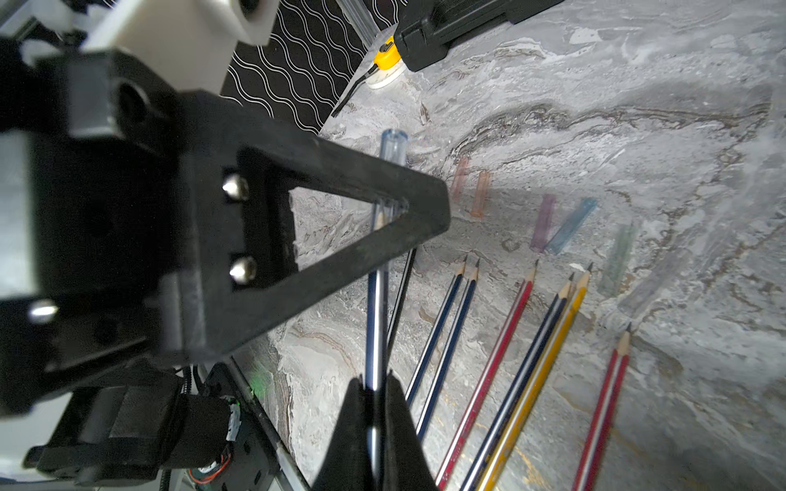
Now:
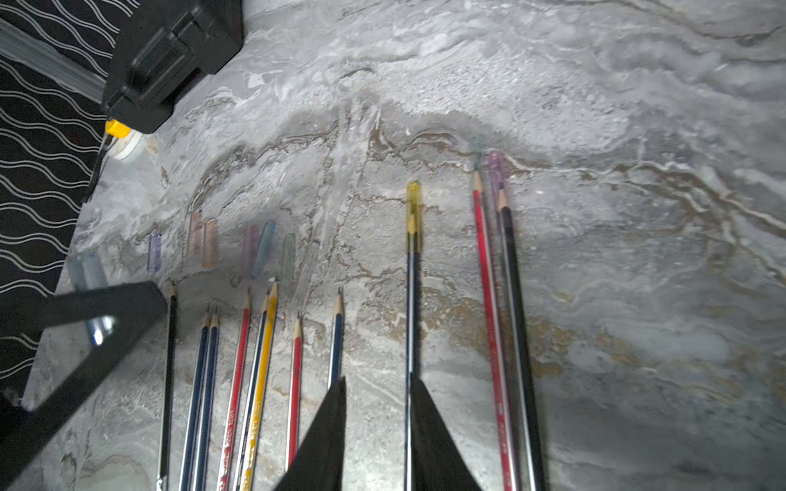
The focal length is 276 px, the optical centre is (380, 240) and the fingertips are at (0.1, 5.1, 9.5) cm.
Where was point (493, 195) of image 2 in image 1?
out of view
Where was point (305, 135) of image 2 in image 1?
[678, 112]
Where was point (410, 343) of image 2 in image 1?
out of view
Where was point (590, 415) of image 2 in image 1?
out of view
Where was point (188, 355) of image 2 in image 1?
[426, 291]
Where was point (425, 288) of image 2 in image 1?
out of view
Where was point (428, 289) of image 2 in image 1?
out of view
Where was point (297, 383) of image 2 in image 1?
[610, 410]
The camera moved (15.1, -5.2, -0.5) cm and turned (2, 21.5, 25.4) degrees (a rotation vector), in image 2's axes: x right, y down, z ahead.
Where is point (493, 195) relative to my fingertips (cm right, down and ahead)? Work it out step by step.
In image 1: out of view, so can't triangulate
Depth by eye ≈ 16.5 cm
Right of the camera ≈ 6.8 cm
Down from the camera ≈ -2.5 cm
From the fingertips = (right, down, depth) − fingertips = (6.8, -2.5, 16.5) − (0.1, 5.1, 9.5) = (6.7, -7.6, 7.0) cm
Between the fingers? no
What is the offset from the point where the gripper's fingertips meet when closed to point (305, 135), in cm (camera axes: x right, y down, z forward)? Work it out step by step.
In image 1: (678, 112)
Lens distortion: small
Without the rotation = (678, 112) rotated by (-2, -21.5, -25.4) degrees = (456, 81)
Shift in x = 456 − 305 = 151 px
Pixels from centre = 456 − 380 = 76 px
Depth = (focal length × move right − pixels from centre × move ahead) ÷ shift = (276 × 15.1 − 76 × (-0.5)) ÷ 151 = (4167.6 − (-38)) ÷ 151 = 4205.6 ÷ 151 = 27.9 cm
Right of the camera ≈ -7.6 cm
Down from the camera ≈ -9.9 cm
From the fingertips = (right, down, depth) − fingertips = (-7.6, -9.9, 27.9) − (0.1, 5.1, 9.5) = (-7.7, -15.0, 18.4) cm
Between the fingers? no
